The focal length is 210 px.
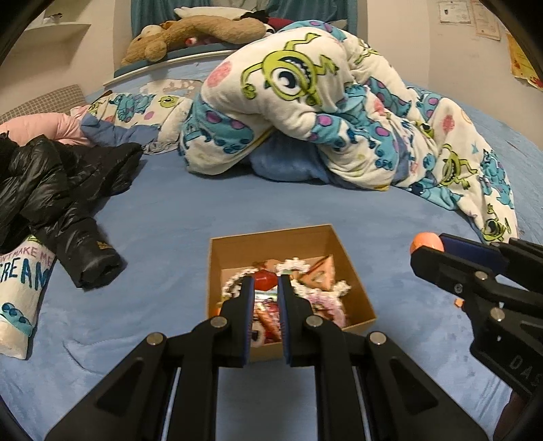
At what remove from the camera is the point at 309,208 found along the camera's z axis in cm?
50.5

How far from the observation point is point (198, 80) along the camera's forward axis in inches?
34.68

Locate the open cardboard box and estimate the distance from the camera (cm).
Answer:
(272, 237), 33.3 cm

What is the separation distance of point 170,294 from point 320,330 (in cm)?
32.3

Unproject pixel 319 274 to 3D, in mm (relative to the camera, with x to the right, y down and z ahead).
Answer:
(73, 65, 276)

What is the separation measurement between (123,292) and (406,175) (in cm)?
80.9

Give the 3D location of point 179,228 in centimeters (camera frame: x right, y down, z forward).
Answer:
(-20.3, 0.3, 45.9)

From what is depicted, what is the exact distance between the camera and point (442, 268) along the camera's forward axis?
78 mm

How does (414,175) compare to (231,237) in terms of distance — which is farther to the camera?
(414,175)

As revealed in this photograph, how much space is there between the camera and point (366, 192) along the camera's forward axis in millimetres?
561

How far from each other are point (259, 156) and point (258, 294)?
0.41 metres

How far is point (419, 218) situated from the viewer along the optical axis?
1.501 ft

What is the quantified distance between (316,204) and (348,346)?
47.3 centimetres

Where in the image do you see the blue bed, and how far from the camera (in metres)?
[190,217], 0.490 metres

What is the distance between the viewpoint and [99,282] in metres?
0.31

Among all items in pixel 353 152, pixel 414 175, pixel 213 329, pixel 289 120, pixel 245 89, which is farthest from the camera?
pixel 414 175

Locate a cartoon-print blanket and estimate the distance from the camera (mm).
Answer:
(305,112), 431 mm

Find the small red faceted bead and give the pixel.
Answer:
[265,281]

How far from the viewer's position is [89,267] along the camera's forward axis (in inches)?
10.94

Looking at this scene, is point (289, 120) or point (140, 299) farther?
point (289, 120)

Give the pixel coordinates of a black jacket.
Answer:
(61, 190)

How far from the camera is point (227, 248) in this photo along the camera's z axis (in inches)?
13.28
